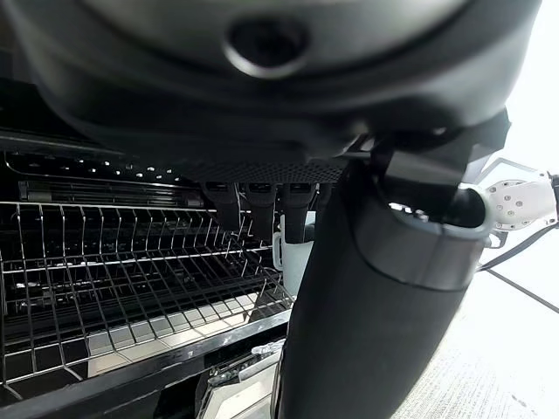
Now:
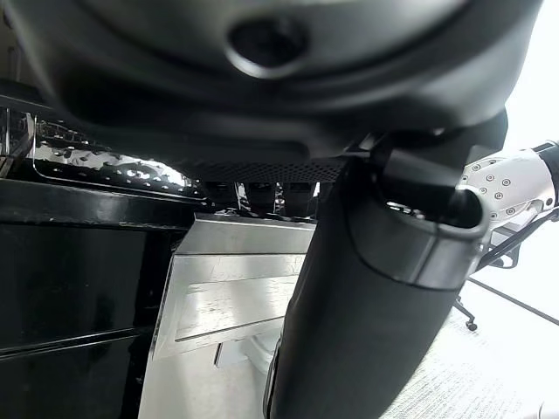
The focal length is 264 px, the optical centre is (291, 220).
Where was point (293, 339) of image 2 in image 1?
on the gripper
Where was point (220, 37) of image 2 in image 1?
on the gripper
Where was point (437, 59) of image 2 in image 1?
on the gripper
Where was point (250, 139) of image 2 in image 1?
on the gripper
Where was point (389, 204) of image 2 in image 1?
on the gripper
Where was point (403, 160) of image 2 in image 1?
on the gripper
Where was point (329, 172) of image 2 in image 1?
on the gripper
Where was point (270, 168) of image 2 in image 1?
on the gripper
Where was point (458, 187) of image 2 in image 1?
on the gripper
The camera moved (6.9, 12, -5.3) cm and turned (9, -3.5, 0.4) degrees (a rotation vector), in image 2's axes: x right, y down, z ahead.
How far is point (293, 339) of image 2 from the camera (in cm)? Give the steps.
Match in image 1: it moves with the camera, so can't triangulate
Estimated depth ≈ 7.9 cm
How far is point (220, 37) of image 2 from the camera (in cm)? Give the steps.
Match in image 1: it moves with the camera, so can't triangulate
Estimated depth ≈ 4.2 cm
